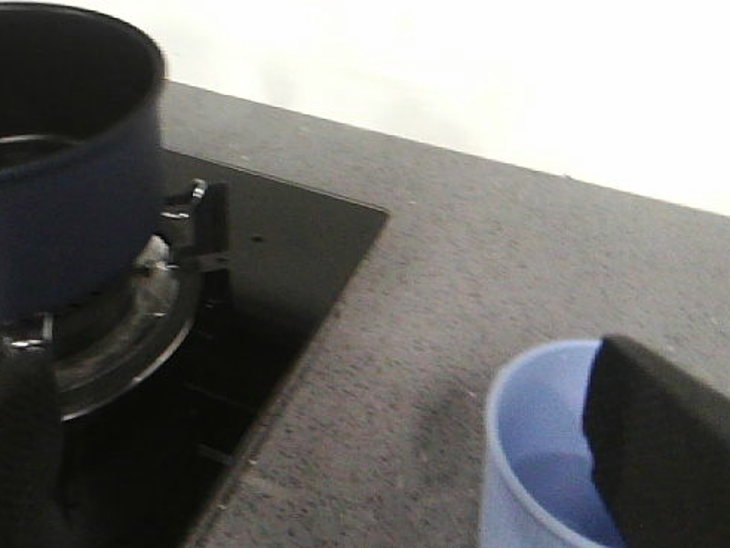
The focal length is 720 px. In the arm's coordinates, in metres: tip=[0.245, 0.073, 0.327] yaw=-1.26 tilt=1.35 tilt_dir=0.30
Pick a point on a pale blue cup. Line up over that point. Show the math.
Pale blue cup: at (545, 517)
Where the gripper would land: below the picture
Offset right in the picture ≈ 0.061 m
Offset up in the picture ≈ 0.040 m
Picture right, in the arm's axes = (cos(yaw), sin(yaw)) = (cos(-1.26), sin(-1.26)) = (0.306, -0.952)
Picture up, in the arm's axes = (-sin(yaw), cos(yaw)) = (0.952, 0.306)
Move = offset right * picture right + offset up * picture up = 0.061 * (0.306, -0.952) + 0.040 * (0.952, 0.306) = (0.057, -0.046) m
New position = tip + move = (0.245, 0.073) + (0.057, -0.046) = (0.302, 0.027) m
Length of the move = sqrt(0.057^2 + (-0.046)^2) = 0.073 m
Lined up before the move (within 0.02 m)? 0.073 >= 0.02, so no
